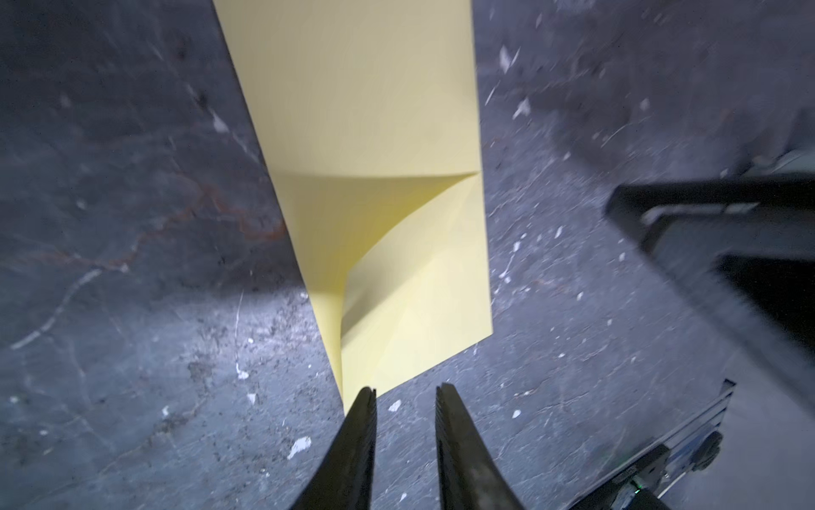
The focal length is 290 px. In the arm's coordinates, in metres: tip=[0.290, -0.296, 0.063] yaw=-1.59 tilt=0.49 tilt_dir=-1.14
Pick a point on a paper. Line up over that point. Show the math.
Paper: at (358, 73)
Going straight down, the gripper lands at: (357, 326)
Gap right in the picture ≈ 0.004 m
Gap up in the picture ≈ 0.104 m
Picture right, in the arm's axes = (cos(yaw), sin(yaw)) = (cos(-1.59), sin(-1.59)) = (-0.019, -1.000)
Picture up, in the arm's axes = (-sin(yaw), cos(yaw)) = (1.000, -0.019)
Move = gap right × picture right + gap up × picture up = 0.004 × (-0.019, -1.000) + 0.104 × (1.000, -0.019) = (0.104, -0.006) m
Goal = tip + move = (0.290, -0.296) + (0.104, -0.006) = (0.394, -0.302) m
Distance to move = √(0.104² + (-0.006)²) = 0.104 m
Lined up before the move (within 0.02 m)? 0.104 ≥ 0.02, so no
